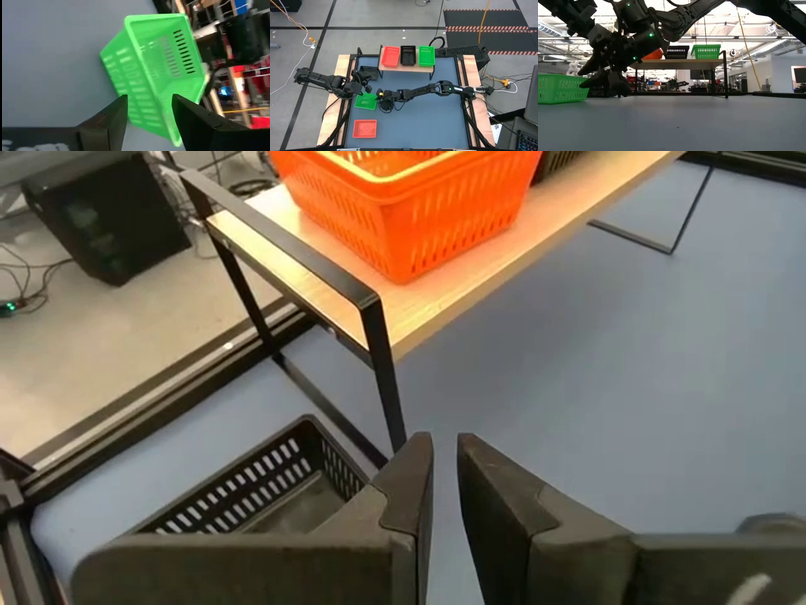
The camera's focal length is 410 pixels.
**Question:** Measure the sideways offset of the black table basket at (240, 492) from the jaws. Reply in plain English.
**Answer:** 0.125 meters left, roughly.

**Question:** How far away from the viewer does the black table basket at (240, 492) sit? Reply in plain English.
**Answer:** 0.279 meters or so.

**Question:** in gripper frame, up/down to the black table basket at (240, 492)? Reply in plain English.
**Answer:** About 0.111 meters down.

